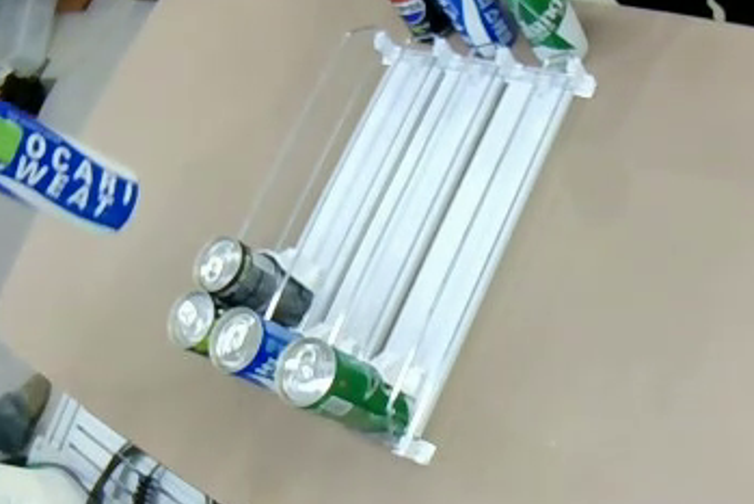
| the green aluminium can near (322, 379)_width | 2in. |
